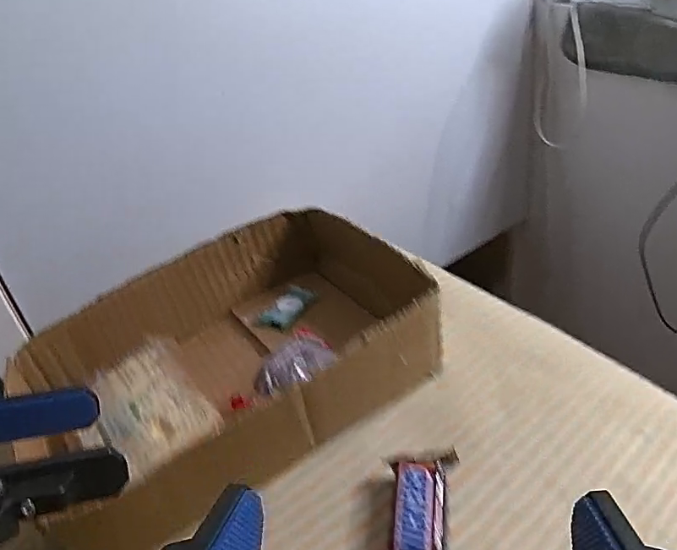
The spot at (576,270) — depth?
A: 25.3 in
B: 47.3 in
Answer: A
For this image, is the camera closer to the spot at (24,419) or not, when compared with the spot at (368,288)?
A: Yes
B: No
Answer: A
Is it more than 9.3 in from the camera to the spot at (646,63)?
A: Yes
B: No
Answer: A
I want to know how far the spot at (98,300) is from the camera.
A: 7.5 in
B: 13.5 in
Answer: B
